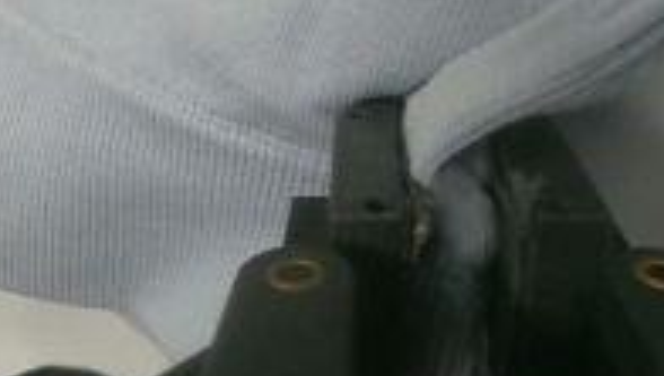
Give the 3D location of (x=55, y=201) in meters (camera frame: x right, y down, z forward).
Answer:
(-0.048, 0.002, 0.131)

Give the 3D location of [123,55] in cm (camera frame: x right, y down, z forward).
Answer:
(-3.5, -2.2, 12.3)

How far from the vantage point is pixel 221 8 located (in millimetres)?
111

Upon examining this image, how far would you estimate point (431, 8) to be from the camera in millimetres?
94

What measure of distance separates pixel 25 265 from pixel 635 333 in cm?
10.8

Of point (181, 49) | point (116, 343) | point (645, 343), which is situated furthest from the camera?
point (116, 343)

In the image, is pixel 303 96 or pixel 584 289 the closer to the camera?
pixel 584 289

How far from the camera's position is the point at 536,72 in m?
0.088

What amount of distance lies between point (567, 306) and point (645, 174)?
0.285ft

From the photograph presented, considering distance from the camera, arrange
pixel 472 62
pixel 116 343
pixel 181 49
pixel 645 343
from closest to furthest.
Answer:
pixel 645 343
pixel 472 62
pixel 181 49
pixel 116 343

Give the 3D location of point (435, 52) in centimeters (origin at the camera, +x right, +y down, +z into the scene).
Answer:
(1.4, -1.8, 9.5)

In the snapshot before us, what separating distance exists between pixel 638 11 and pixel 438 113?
27 millimetres

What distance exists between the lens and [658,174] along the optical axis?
0.152 metres

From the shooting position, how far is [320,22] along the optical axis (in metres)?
0.100

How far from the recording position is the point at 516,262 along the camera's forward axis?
0.263 feet

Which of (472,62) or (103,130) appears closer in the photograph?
(472,62)

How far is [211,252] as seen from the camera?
0.399ft

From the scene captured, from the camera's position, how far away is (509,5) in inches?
3.60

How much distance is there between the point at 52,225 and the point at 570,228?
9.3cm

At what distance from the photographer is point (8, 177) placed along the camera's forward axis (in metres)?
0.133

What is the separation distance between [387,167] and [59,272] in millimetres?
76

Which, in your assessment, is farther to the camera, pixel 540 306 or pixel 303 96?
pixel 303 96

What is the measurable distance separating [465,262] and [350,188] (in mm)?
18
